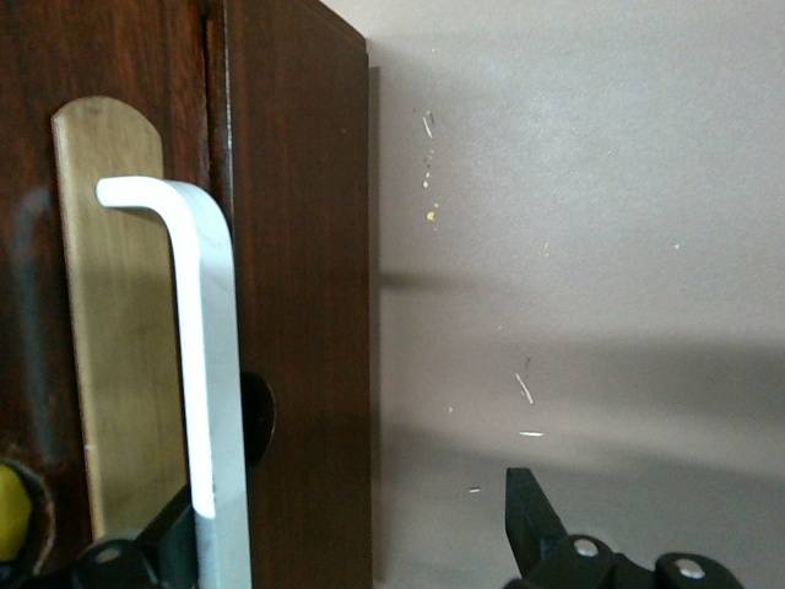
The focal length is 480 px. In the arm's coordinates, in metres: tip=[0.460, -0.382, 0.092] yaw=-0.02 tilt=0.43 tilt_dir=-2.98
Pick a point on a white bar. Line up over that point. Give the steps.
White bar: at (210, 405)
Where the gripper would land: (454, 387)
Offset right in the picture ≈ -0.016 m
Offset up in the picture ≈ 0.043 m (measured parallel to the ground, though from here the point appears below the landing spot)
Picture right, in the arm's axes = (cos(yaw), sin(yaw)) = (cos(-0.02), sin(-0.02)) = (1.000, -0.020)
Picture up, in the arm's axes = (-sin(yaw), cos(yaw)) = (0.020, 1.000)
Move = offset right * picture right + offset up * picture up = -0.016 * (1.000, -0.020) + 0.043 * (0.020, 1.000) = (-0.015, 0.043) m
New position = tip + move = (0.460, -0.382) + (-0.015, 0.043) = (0.445, -0.339) m
Distance to move = sqrt((-0.015)^2 + 0.043^2) = 0.046 m
Lined up before the move (within 0.02 m)? 0.046 >= 0.02, so no
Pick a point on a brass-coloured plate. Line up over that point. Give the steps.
Brass-coloured plate: at (117, 319)
Where the gripper would land: (454, 387)
Offset right in the picture ≈ -0.048 m
Offset up in the picture ≈ 0.063 m
Picture right, in the arm's axes = (cos(yaw), sin(yaw)) = (cos(-0.02), sin(-0.02)) = (1.000, -0.020)
Picture up, in the arm's axes = (-sin(yaw), cos(yaw)) = (0.020, 1.000)
Move = offset right * picture right + offset up * picture up = -0.048 * (1.000, -0.020) + 0.063 * (0.020, 1.000) = (-0.047, 0.064) m
New position = tip + move = (0.460, -0.382) + (-0.047, 0.064) = (0.413, -0.318) m
Distance to move = sqrt((-0.047)^2 + 0.064^2) = 0.079 m
Lined up before the move (within 0.02 m)? 0.079 >= 0.02, so no
